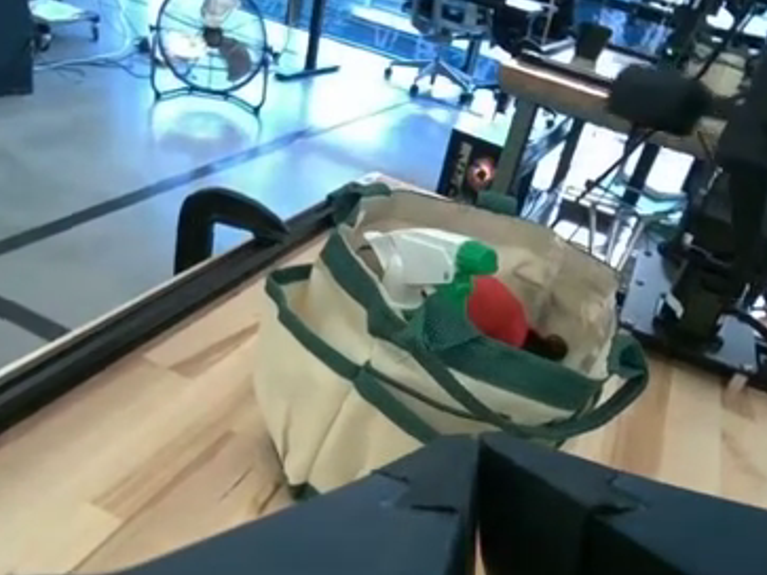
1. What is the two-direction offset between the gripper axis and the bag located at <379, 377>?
0.027 m to the left, 0.062 m down
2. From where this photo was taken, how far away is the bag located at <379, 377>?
0.310 m
